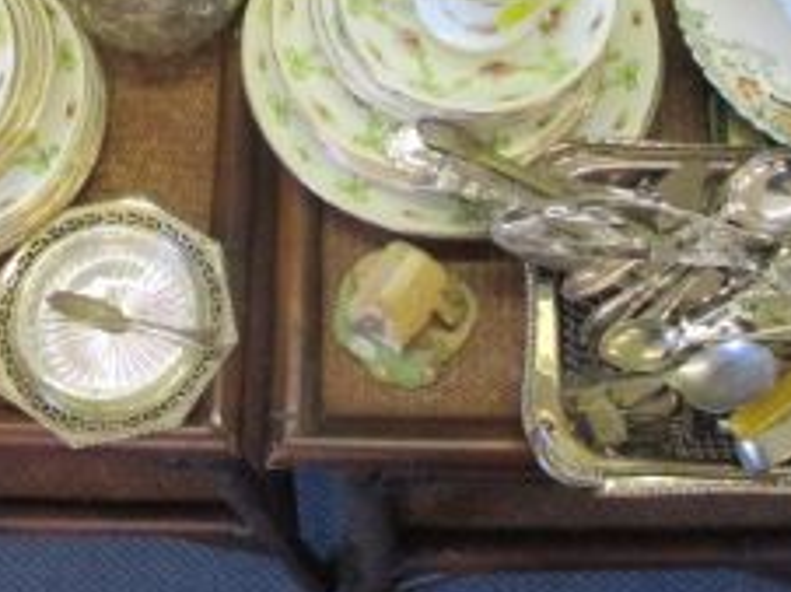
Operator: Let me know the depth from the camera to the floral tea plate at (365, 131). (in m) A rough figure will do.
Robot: 1.25 m
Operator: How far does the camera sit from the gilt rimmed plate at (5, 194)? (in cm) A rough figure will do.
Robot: 127 cm
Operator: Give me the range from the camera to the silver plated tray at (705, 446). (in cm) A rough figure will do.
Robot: 123 cm
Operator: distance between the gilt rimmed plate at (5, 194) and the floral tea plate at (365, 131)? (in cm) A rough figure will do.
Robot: 21 cm
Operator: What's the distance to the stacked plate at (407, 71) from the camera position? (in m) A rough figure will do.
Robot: 1.22 m
